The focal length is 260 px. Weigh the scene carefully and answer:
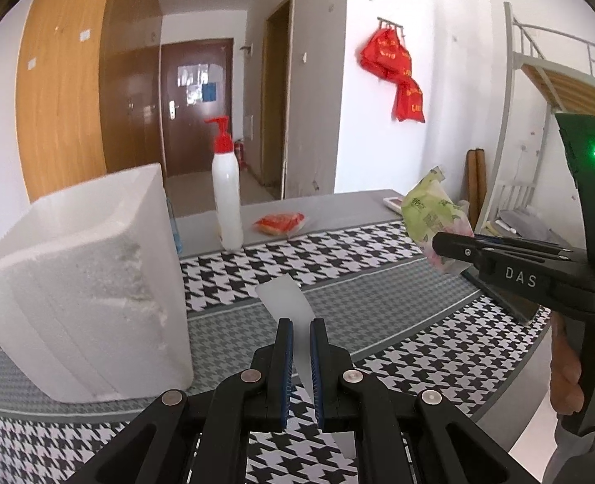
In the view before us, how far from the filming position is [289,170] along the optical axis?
2.117 meters

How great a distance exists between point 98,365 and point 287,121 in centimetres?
214.1

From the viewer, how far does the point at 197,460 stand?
0.036 m

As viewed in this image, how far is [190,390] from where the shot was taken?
0.618ft

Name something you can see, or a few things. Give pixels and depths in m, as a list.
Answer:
- table [382, 299]: 0.303 m
- pump bottle [227, 203]: 0.347 m

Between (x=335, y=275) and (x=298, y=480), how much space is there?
0.258 metres

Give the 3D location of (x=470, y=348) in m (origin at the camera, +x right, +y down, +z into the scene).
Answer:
(0.201, 0.119, 0.229)

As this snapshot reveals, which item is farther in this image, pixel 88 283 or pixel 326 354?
pixel 88 283

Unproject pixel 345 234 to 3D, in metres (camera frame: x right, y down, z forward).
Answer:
(0.084, -0.014, 0.445)

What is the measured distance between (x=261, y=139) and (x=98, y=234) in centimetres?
282.1

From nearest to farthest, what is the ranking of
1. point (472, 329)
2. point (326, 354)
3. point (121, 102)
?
point (326, 354), point (472, 329), point (121, 102)

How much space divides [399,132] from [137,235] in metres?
1.680

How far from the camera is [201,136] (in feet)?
10.888

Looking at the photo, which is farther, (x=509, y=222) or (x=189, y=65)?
(x=189, y=65)

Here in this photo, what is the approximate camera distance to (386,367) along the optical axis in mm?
217

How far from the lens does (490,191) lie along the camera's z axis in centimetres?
111.5

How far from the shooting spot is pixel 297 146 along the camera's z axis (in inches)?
73.71

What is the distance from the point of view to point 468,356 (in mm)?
219
